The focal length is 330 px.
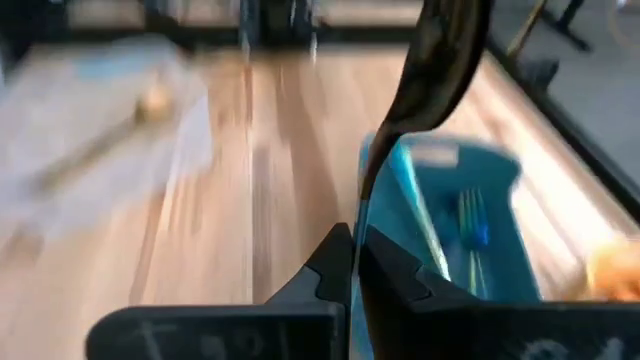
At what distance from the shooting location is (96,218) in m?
0.303

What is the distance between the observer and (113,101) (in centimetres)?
41.2

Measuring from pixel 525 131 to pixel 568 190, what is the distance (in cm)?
10.1

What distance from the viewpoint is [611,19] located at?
2910 mm

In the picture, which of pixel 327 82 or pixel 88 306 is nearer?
pixel 88 306

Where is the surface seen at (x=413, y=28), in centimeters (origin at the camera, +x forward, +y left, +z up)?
(58.5, -15.8, 27.3)

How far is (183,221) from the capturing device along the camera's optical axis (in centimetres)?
31.0

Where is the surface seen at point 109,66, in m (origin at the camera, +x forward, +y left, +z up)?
(0.458, 0.309, 0.161)

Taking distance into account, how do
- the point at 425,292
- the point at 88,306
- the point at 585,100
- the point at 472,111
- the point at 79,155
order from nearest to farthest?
1. the point at 425,292
2. the point at 88,306
3. the point at 79,155
4. the point at 472,111
5. the point at 585,100

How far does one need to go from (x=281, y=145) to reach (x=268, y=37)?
0.235 meters

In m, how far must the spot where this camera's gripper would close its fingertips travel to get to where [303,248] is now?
0.200

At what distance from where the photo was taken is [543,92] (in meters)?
0.480

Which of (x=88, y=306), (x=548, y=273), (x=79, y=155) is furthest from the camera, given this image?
(x=79, y=155)

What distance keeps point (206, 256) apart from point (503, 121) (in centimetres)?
41.5

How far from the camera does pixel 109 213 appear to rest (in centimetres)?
30.8

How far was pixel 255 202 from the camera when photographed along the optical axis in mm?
331

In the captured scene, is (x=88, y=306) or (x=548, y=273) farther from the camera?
(x=548, y=273)

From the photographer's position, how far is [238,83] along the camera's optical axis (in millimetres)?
460

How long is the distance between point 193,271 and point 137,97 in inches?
10.62

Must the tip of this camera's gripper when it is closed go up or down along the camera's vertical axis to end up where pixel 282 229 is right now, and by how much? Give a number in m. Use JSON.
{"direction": "down", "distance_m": 0.030}

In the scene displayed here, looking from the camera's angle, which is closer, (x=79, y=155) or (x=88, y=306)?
(x=88, y=306)

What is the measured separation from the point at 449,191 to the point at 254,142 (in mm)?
225

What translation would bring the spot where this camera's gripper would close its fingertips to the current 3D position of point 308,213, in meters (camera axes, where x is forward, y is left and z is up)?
(0.217, 0.028, -0.016)

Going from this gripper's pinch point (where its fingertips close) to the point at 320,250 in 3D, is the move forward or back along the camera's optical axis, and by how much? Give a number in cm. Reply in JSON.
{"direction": "back", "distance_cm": 2.6}

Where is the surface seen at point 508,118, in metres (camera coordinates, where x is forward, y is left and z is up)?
(0.454, -0.256, 0.086)

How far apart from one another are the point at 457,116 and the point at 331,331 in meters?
0.462

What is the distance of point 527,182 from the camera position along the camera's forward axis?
0.376 m
